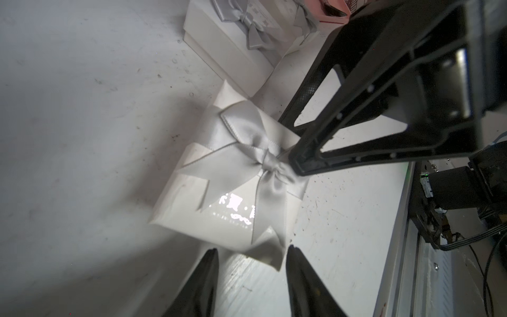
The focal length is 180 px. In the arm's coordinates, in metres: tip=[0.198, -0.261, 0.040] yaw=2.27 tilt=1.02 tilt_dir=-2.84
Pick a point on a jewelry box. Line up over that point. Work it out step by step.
Jewelry box: at (180, 202)
Spot straight below the gripper: (252, 255)
Error right in the image ≈ -0.042 m
Error up in the image ≈ 0.021 m
Image right, in the arm's axes = (cos(yaw), sin(yaw)) = (cos(2.27), sin(2.27)) = (-0.644, 0.765)
Image up, in the arm's axes = (-sin(yaw), cos(yaw)) = (-0.765, -0.644)
Move = error right × image right + error up × image up = -0.042 × (-0.644, 0.765) + 0.021 × (-0.765, -0.644) = (0.011, -0.046) m
New position = tip + move = (0.198, -0.261) + (0.011, -0.046) = (0.209, -0.307) m
Distance to move = √(0.011² + (-0.046)²) = 0.047 m
Lined up to begin with (within 0.02 m)? 0.047 ≥ 0.02, so no
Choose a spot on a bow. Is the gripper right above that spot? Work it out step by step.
Bow: at (246, 136)
Spot straight below the gripper: (252, 255)
Error right in the image ≈ -0.018 m
Error up in the image ≈ 0.052 m
Image right, in the arm's axes = (cos(yaw), sin(yaw)) = (cos(2.27), sin(2.27)) = (-0.644, 0.765)
Image up, in the arm's axes = (-sin(yaw), cos(yaw)) = (-0.765, -0.644)
Move = error right × image right + error up × image up = -0.018 × (-0.644, 0.765) + 0.052 × (-0.765, -0.644) = (-0.028, -0.047) m
New position = tip + move = (0.198, -0.261) + (-0.028, -0.047) = (0.170, -0.308) m
Distance to move = √((-0.028)² + (-0.047)²) = 0.055 m
Lined up (within 0.02 m)? 0.055 ≥ 0.02, so no
